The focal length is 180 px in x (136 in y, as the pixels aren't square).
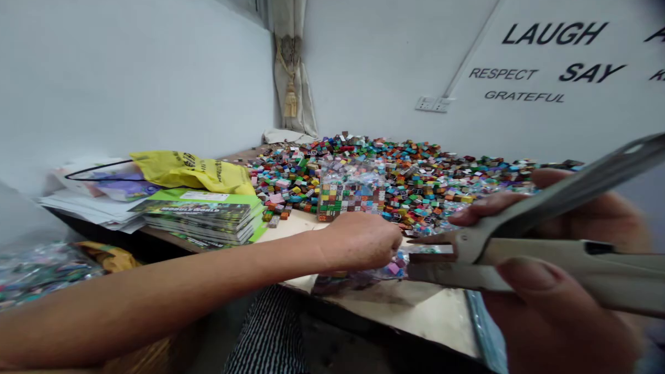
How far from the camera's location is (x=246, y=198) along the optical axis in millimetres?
477

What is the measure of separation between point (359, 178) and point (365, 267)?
421 millimetres

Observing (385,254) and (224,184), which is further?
(224,184)

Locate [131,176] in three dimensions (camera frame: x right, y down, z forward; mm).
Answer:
(-580, -42, 455)

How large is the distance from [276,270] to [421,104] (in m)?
1.322

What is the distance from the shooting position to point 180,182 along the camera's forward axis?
465mm

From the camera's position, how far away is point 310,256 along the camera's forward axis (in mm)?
138

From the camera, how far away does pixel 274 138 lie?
3.971 ft

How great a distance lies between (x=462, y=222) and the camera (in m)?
0.140

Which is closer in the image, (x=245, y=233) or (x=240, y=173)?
(x=245, y=233)

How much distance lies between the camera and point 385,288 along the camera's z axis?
28.0 centimetres

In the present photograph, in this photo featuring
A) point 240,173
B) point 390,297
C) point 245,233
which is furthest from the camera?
point 240,173

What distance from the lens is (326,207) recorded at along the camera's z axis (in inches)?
20.15

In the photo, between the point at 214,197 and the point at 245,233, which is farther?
the point at 214,197

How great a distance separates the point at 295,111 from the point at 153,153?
0.960 metres

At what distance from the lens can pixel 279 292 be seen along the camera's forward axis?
1.378ft

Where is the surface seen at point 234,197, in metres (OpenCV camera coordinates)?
(-0.277, 0.041, 0.468)

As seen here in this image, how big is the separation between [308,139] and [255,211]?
1035 millimetres

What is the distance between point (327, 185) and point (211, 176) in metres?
0.341

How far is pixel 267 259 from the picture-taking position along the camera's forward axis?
13.1 cm

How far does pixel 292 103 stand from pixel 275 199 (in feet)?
3.286

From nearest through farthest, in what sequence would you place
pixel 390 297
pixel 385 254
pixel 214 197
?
1. pixel 385 254
2. pixel 390 297
3. pixel 214 197

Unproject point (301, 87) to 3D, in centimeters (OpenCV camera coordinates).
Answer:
(-20.3, -84.8, 114.9)
